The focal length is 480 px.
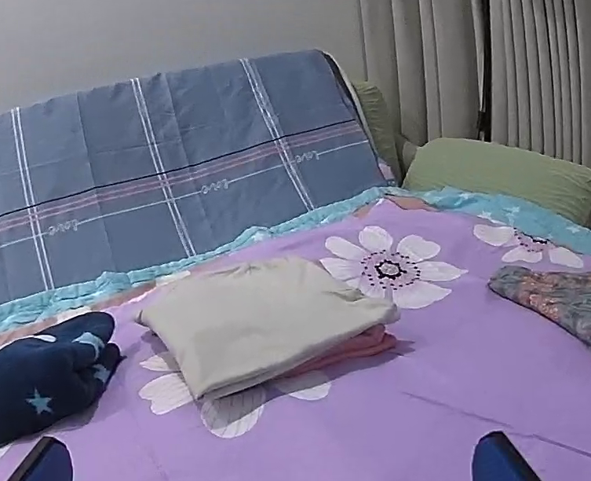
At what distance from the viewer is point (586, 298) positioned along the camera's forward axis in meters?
0.474

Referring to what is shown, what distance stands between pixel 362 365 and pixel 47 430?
31.8 centimetres

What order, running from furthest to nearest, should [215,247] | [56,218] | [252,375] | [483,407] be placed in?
[215,247] > [56,218] > [252,375] > [483,407]

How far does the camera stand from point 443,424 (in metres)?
0.352

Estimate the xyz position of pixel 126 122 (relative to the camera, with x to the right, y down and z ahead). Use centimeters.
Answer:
(-39.9, -29.2, 109.0)

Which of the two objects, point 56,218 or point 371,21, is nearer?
point 56,218

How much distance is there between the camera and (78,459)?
13.78 inches

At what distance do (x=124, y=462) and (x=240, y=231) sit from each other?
0.768 m

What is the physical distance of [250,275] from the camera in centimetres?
61.1

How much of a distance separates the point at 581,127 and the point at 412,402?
0.973 metres

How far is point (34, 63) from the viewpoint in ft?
3.596

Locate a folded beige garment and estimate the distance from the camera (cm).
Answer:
[263, 321], 50.1 cm

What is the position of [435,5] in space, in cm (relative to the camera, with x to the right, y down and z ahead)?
(42.2, -71.6, 129.7)

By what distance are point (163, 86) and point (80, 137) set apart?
257mm

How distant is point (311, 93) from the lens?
51.16 inches

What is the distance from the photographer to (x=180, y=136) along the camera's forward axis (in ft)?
3.722

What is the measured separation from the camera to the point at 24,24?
106.6cm
